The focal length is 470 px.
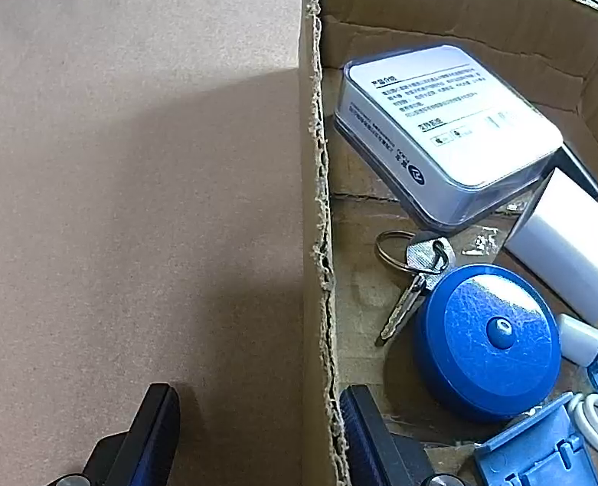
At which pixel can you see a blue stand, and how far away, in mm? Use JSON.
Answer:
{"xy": [546, 471], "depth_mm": 113}

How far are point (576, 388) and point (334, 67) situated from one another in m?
0.166

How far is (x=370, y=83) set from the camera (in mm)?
161

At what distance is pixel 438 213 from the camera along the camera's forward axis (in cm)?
15.1

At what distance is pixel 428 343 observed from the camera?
0.126 metres

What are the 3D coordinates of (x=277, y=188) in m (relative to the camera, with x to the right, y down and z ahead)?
(-0.008, -0.019, 0.169)

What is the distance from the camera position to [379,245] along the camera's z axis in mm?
157

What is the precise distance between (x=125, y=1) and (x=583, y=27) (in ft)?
0.805

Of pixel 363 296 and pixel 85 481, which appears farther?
pixel 363 296

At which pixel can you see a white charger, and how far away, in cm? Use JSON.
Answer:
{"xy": [575, 248], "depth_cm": 13.9}

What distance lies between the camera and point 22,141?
16.8cm

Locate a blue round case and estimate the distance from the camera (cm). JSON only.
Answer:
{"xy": [488, 339], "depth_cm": 12.8}

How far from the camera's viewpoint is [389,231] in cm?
16.1

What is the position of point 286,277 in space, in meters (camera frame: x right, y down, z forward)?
(-0.004, 0.011, 0.150)

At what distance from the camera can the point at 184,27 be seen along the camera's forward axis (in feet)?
0.725

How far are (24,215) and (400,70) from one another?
14.9cm

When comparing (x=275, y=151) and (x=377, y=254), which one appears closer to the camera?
(x=377, y=254)

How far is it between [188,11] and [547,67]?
0.627 ft

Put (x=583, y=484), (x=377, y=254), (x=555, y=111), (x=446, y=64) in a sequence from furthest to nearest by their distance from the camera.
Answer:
(x=555, y=111)
(x=446, y=64)
(x=377, y=254)
(x=583, y=484)

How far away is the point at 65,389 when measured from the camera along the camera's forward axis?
0.396 ft

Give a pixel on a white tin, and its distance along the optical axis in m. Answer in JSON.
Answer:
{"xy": [446, 126], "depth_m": 0.153}
